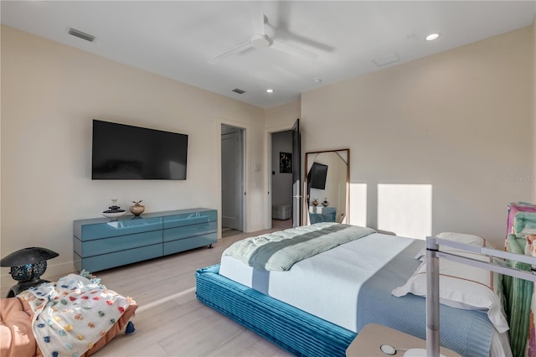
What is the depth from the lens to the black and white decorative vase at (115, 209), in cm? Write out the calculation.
Opposite edges: (102, 214), (117, 202)
Actual size across the line of sight ~ 25.0 cm
Size in pixels = sqrt((117 - 102)**2 + (214 - 202)**2) = 19 px
Focal length ~ 240 px
Depth = focal length * actual size / size in pixels = 240 * 25.0 / 19 = 315.8 cm
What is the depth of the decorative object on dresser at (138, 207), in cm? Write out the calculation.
Opposite edges: (138, 200), (138, 216)
Actual size across the line of sight ~ 22.0 cm
Size in pixels = 216 - 200 = 16 px
Depth = focal length * actual size / size in pixels = 240 * 22.0 / 16 = 330.0 cm
